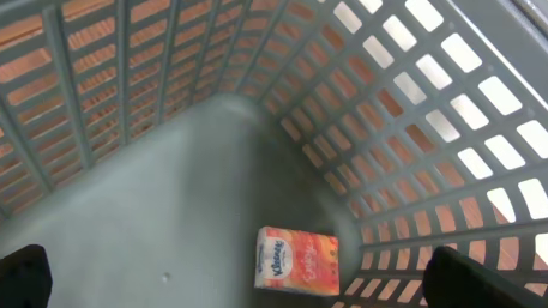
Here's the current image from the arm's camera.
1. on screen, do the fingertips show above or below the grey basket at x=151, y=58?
below
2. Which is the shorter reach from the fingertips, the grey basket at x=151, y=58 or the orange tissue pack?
grey basket
